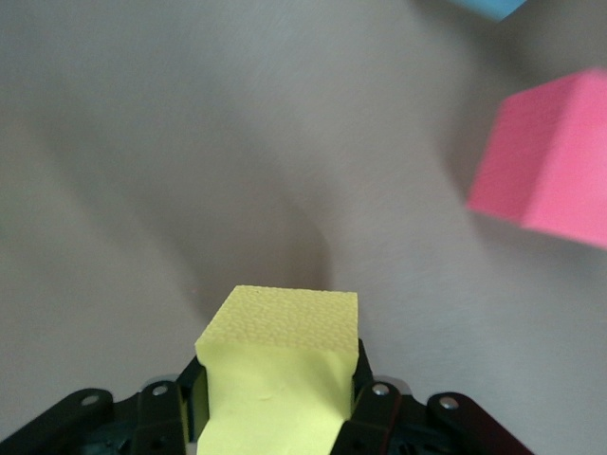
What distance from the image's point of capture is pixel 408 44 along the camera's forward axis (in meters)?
0.19

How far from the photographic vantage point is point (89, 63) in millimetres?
197

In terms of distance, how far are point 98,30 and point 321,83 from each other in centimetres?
12.2

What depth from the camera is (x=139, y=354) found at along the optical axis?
226mm

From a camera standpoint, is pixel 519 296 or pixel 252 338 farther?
pixel 519 296

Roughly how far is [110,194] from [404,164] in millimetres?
166

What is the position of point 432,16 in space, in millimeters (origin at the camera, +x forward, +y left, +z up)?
(186, -64, 110)

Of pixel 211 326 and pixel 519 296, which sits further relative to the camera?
pixel 519 296

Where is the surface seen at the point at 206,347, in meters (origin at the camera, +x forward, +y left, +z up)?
(0.130, 0.035, -0.041)

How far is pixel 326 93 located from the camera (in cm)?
19.5

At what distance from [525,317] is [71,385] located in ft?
0.93

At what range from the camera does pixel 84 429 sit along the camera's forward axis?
0.10 meters

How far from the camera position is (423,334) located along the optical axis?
21.6 cm

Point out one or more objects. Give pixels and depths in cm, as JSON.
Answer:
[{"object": "yellow block", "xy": [285, 327], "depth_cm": 13.9}, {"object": "red block", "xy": [550, 161], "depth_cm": 13.9}]

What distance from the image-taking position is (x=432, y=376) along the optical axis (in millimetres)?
221

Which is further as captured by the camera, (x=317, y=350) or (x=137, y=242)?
(x=137, y=242)

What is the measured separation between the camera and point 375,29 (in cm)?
18.8

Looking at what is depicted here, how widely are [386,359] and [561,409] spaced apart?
0.11 m
